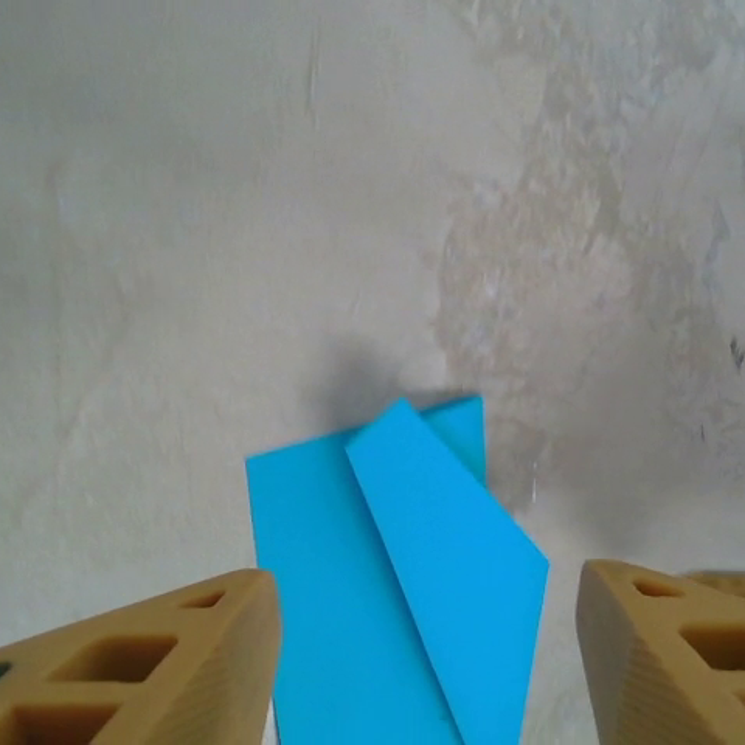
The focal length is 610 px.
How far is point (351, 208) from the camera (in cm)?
18.6
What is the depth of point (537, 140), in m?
0.248
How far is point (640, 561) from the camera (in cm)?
34.1
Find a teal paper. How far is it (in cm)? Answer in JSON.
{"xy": [471, 570], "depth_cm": 20.5}
